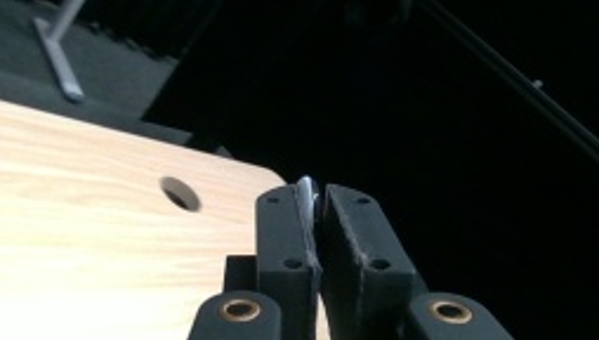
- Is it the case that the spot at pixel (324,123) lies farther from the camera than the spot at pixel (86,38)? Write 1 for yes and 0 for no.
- 0
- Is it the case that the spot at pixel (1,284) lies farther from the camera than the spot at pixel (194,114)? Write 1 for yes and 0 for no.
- 0
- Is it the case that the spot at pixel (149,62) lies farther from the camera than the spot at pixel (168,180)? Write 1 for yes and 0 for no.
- 1
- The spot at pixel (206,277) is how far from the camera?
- About 0.45 m.
